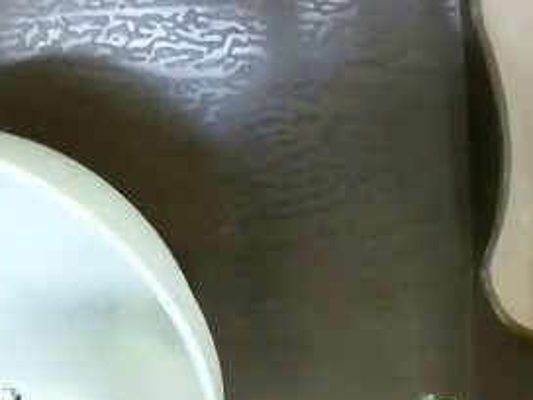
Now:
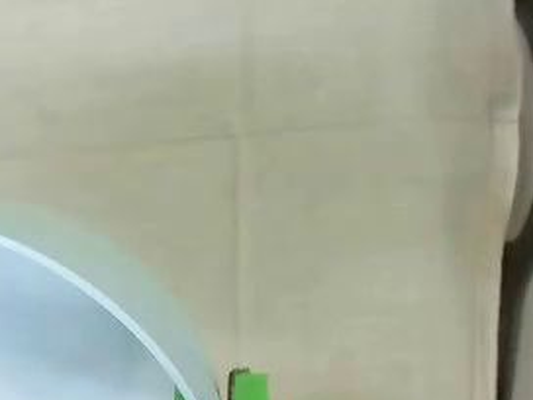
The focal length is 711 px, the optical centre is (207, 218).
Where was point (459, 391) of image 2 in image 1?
out of view
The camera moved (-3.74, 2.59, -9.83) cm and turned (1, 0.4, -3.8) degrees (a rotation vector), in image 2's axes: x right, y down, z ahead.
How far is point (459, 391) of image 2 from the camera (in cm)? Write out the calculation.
In image 1: out of view, so can't triangulate
Estimated depth ≈ 27.8 cm
